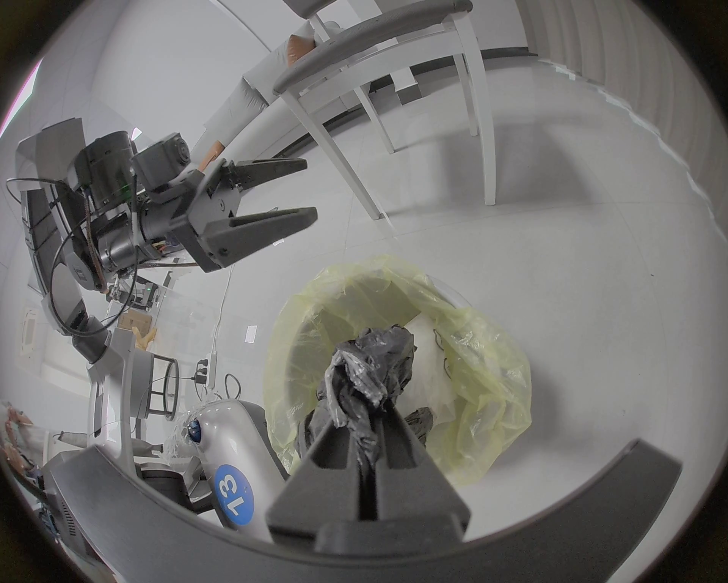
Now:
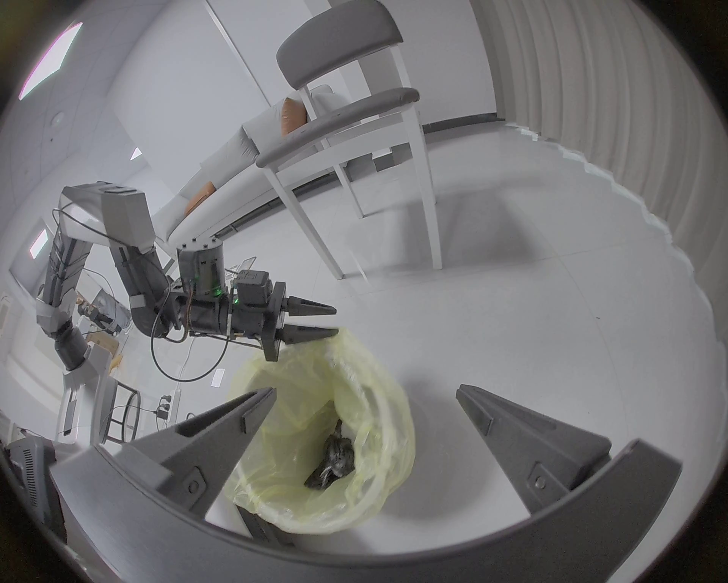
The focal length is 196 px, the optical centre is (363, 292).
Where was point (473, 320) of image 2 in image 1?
[532, 262]
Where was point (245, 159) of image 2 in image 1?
[252, 109]
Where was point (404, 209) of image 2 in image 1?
[440, 141]
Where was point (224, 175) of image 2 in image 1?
[231, 131]
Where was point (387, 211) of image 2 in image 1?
[421, 145]
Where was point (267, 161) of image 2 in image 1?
[287, 85]
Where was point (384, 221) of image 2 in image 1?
[418, 155]
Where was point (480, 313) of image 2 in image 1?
[539, 255]
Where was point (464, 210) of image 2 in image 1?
[510, 143]
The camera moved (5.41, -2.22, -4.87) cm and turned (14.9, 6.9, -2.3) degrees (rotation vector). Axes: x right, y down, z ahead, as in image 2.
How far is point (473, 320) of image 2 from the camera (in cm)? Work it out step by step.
Match in image 1: (532, 262)
Lens distortion: too large to triangulate
Depth by eye: about 41.9 cm
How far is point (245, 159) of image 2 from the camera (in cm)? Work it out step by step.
Match in image 1: (252, 109)
Lens distortion: too large to triangulate
Depth by eye: about 147.6 cm
